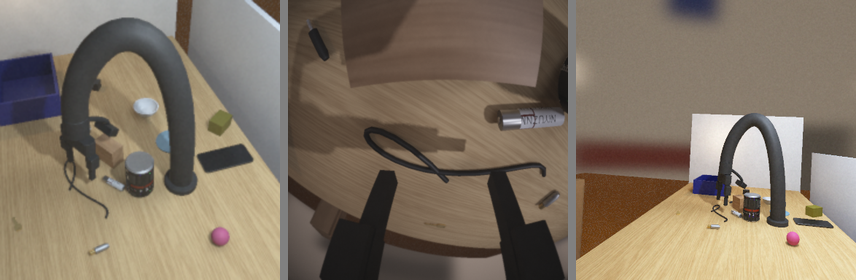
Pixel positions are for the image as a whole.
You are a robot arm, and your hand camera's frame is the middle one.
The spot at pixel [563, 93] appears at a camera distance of 8.1 centimeters.
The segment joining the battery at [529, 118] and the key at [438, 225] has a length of 26.2 centimeters.
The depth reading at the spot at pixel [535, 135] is 12.4 centimeters.
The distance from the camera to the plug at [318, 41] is 8.8 centimeters.
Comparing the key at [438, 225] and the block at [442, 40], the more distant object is the key.
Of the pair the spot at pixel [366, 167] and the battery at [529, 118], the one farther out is the spot at pixel [366, 167].
